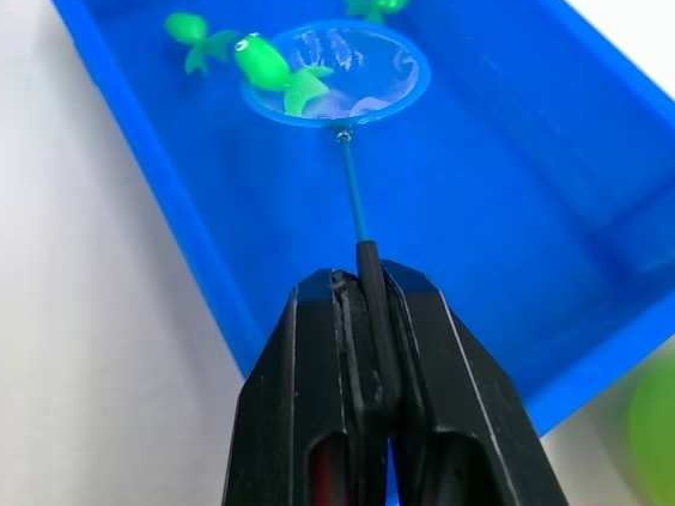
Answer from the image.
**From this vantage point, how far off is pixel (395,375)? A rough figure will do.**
Depth: 0.07 m.

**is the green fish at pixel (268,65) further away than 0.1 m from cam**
Yes

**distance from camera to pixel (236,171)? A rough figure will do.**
That's 0.22 m.

